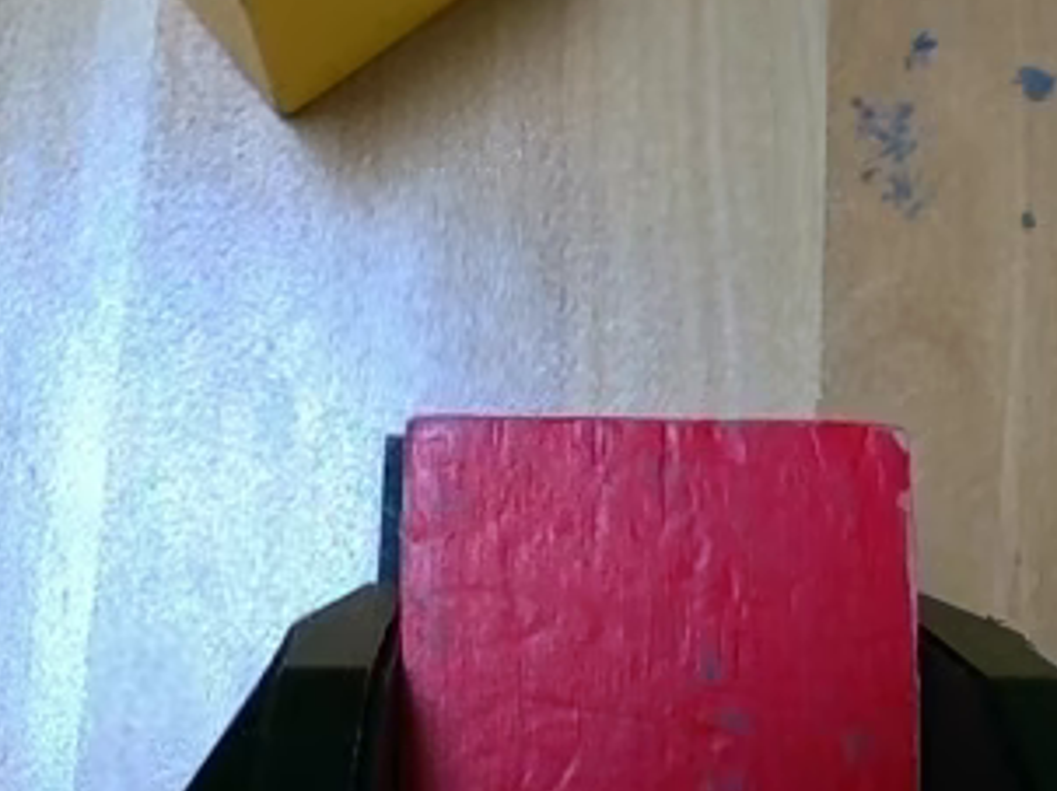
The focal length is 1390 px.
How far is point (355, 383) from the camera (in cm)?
16.2
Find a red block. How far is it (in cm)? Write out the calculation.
Pixel: (659, 680)
Edge pixels: (407, 680), (915, 680)
Size in pixels = 915 - 407 = 508 px
True size ≈ 4.0 cm
Distance = focal length * true size / size in pixels = 1390 * 4.0 / 508 = 10.9 cm
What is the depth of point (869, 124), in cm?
16.8
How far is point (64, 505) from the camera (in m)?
0.160
